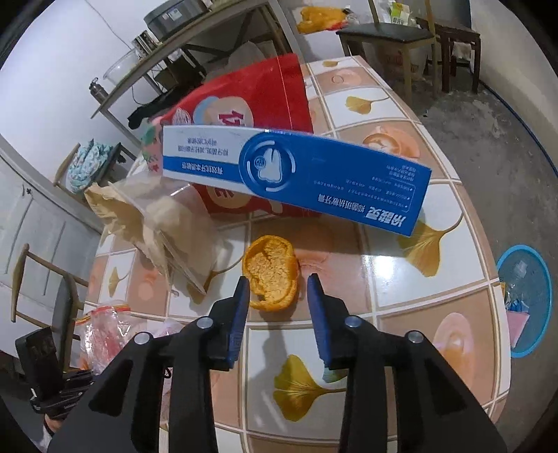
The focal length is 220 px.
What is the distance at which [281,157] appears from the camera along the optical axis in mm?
129

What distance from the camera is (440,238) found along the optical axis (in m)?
0.128

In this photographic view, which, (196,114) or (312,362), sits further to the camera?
(196,114)

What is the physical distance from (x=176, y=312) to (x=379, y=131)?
28.8 centimetres

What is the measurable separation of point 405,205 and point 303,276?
0.091 meters

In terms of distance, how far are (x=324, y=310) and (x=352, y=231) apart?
91 mm

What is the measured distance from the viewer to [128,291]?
24.1 cm

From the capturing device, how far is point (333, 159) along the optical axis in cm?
11.9

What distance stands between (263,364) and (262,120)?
0.190 metres

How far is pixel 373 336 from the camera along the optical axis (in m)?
0.069

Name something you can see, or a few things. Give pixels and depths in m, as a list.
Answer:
- red bag (258, 101): 0.150 m
- orange peel (271, 275): 0.152 m

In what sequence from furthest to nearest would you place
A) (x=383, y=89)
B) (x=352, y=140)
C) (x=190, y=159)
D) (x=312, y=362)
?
(x=383, y=89) > (x=352, y=140) > (x=190, y=159) > (x=312, y=362)

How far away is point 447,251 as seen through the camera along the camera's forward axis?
122mm

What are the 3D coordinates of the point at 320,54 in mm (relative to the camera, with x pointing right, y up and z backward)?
(325, 1300, -1173)

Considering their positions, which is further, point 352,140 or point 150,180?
point 352,140

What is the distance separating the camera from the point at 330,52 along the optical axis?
1.141 meters

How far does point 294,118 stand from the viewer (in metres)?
0.149

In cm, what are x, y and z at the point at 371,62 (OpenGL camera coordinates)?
(58.9, 104.5, -94.1)
